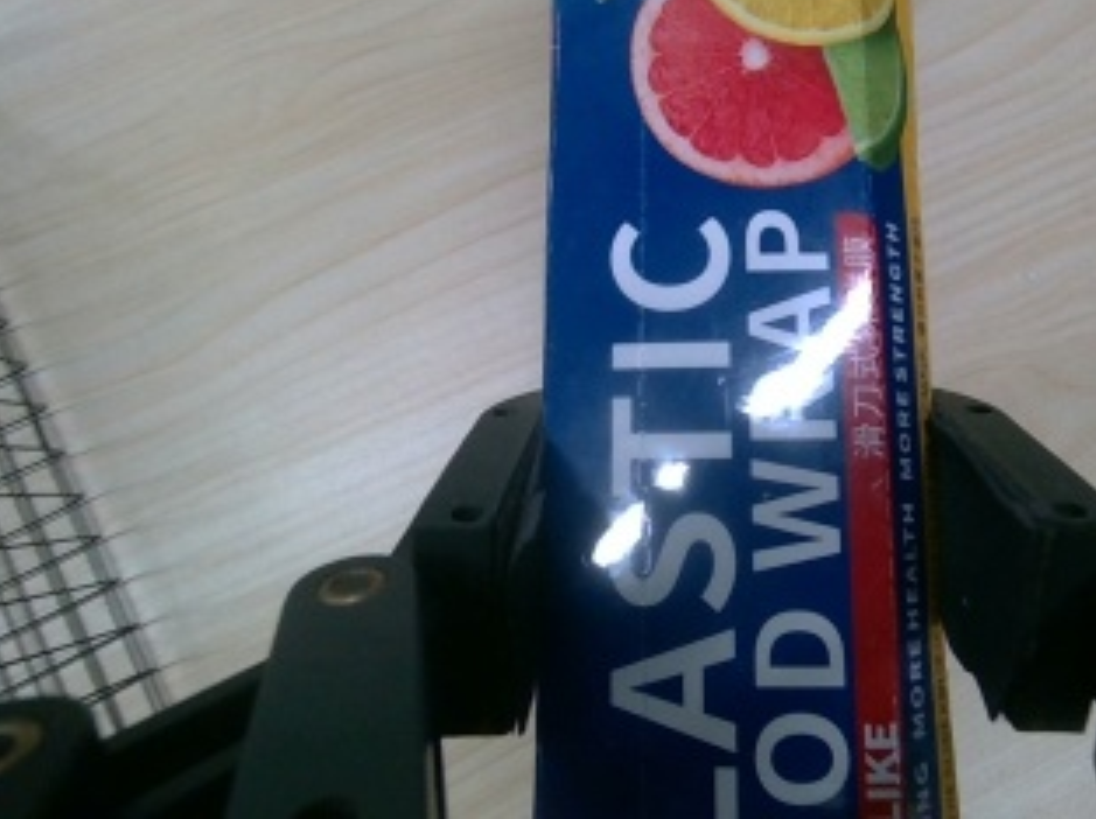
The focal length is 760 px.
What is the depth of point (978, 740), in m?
0.221
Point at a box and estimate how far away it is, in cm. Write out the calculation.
Pixel: (740, 687)
Edges: (547, 398), (926, 398)
Size in pixels = 926 - 547 = 379 px
Actual size ≈ 4.5 cm
Depth = focal length * actual size / size in pixels = 760 * 4.5 / 379 = 9.0 cm
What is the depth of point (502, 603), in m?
0.073
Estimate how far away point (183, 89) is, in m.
0.221
